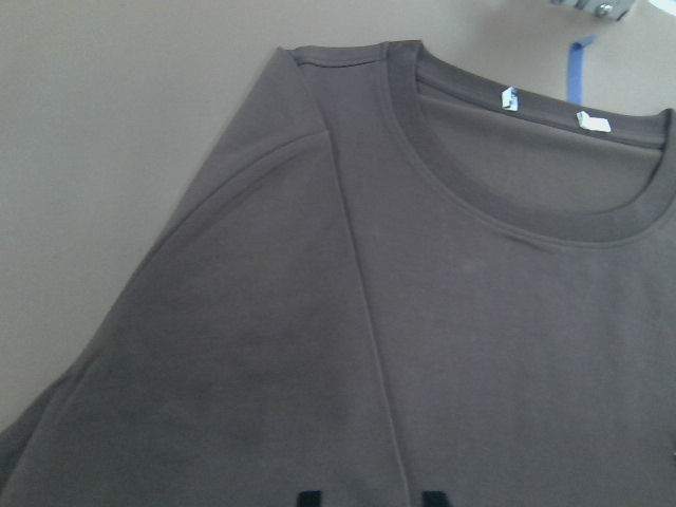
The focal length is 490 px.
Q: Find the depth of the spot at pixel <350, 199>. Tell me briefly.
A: I'd say 0.259 meters.
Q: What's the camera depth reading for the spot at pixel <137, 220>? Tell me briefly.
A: Somewhere near 0.237 meters.
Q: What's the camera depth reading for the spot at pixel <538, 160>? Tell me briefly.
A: About 0.287 meters from the camera.
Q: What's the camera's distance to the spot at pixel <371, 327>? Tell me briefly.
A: The spot at pixel <371, 327> sits about 0.233 meters away.
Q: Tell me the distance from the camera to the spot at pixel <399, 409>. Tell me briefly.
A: 0.220 meters from the camera.
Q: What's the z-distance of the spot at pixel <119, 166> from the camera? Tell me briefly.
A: Depth: 0.246 meters.
